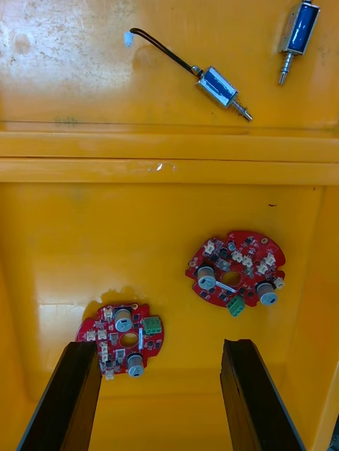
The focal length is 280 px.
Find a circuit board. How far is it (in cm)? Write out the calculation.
Pixel: (254, 258)
Endpoints: (187, 269), (278, 269)
Size in pixels = 278 - 187 = 91 px
Physical size ≈ 8.7 cm
Depth = focal length × physical size / size in pixels = 280 × 8.7 / 91 = 26.8 cm
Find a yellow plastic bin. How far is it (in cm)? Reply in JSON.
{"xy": [102, 170], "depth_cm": 17.4}
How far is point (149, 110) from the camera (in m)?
0.224
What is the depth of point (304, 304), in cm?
28.6
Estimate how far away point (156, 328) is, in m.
0.279
